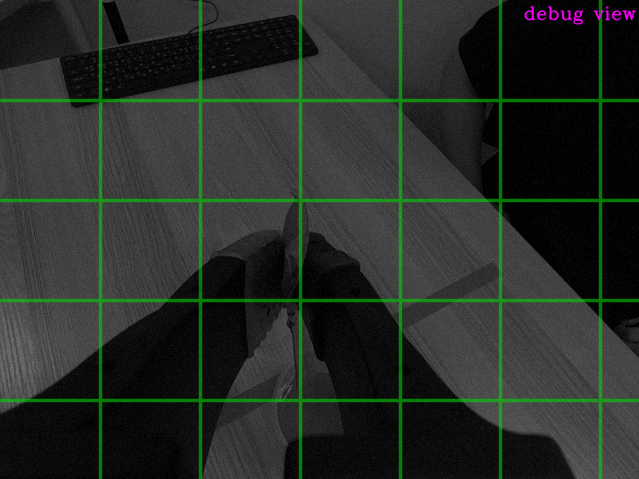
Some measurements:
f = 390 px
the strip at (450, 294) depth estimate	46cm.
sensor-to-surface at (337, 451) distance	4cm.
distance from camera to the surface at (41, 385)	38cm.
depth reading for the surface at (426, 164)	57cm.
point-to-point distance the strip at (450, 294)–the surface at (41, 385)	44cm.
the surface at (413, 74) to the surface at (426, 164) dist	41cm.
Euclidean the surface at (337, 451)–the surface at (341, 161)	54cm.
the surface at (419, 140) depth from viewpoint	60cm.
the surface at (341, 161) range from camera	57cm.
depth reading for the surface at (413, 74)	88cm.
